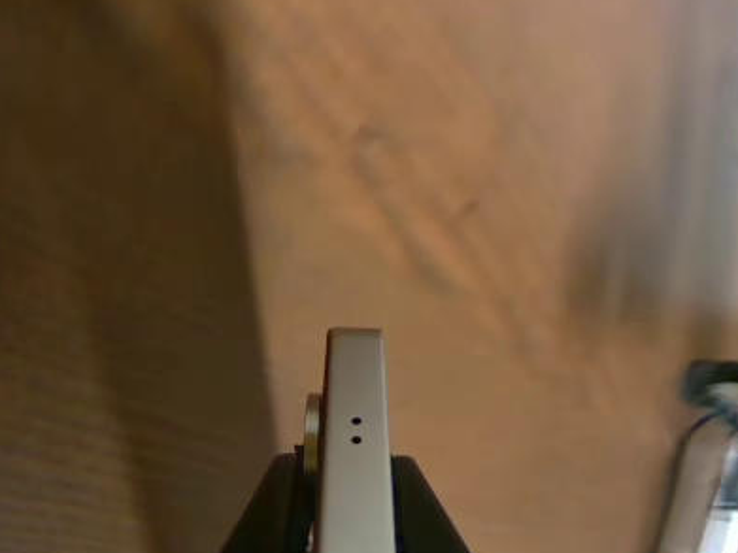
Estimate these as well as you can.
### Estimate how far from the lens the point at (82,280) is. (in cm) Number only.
13.6

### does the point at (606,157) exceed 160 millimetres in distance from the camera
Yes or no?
yes

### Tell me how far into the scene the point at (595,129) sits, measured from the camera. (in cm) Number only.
30.5

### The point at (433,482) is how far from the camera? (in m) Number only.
0.252

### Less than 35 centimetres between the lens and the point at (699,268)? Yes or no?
no

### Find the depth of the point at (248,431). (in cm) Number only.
17.8

